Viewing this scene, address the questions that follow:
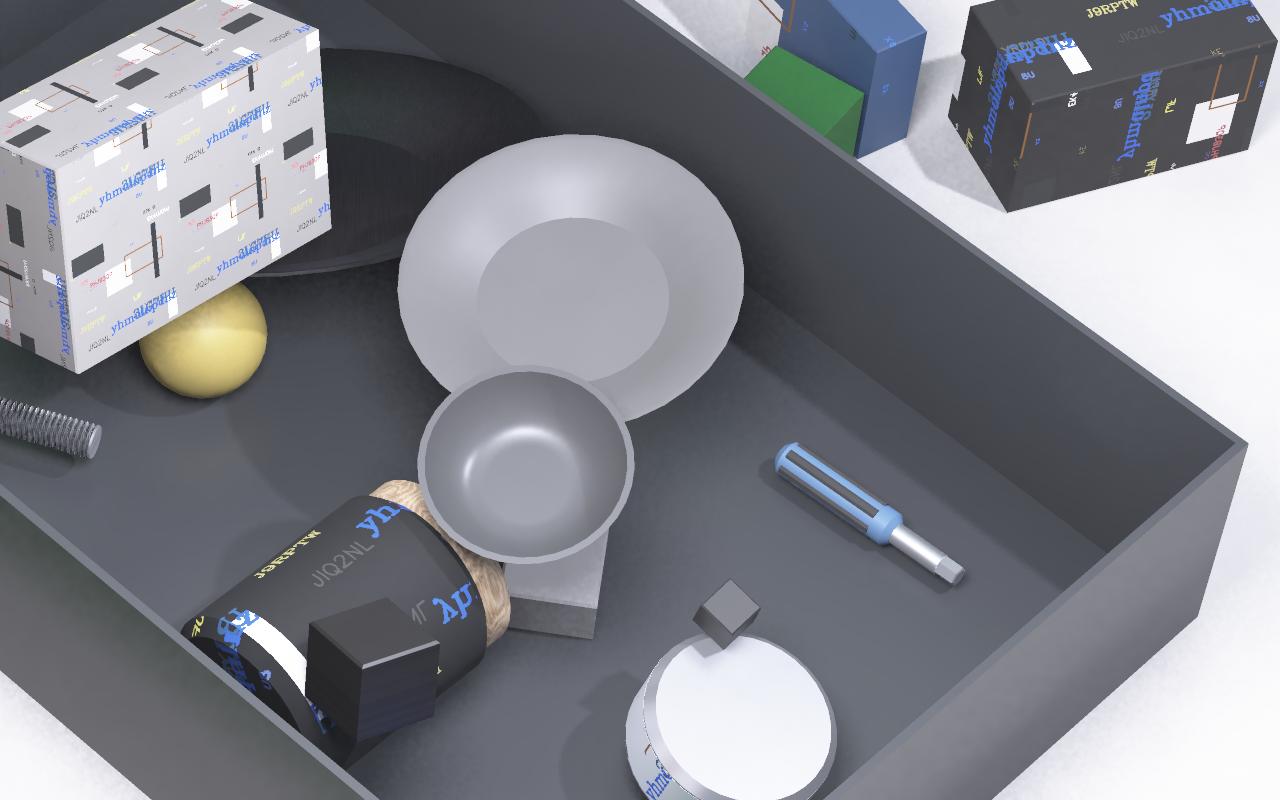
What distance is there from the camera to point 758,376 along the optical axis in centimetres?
217.7

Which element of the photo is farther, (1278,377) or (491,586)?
(1278,377)

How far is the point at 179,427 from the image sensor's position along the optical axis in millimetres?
2126

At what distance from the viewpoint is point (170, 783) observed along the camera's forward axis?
6.491 ft

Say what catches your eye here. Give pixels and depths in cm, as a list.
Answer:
- cube (726, 613): 199.8 cm
- plate (574, 270): 208.4 cm

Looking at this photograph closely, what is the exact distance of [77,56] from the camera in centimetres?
226.6

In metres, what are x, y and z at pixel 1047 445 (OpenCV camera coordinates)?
(0.180, 0.020, 2.116)

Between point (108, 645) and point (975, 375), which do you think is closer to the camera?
point (108, 645)

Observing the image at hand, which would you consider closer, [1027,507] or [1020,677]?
[1020,677]

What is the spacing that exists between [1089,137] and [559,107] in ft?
0.81

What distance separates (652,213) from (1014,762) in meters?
0.29

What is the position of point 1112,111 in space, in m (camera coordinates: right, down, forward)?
(0.220, -0.134, 2.233)

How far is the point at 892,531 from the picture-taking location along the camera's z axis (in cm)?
210.9

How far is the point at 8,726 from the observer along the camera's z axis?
2017 mm

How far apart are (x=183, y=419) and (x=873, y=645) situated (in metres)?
0.32

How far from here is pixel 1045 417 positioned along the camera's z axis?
2106 millimetres

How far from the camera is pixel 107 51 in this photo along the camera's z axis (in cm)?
203.0

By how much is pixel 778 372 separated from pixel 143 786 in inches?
14.50
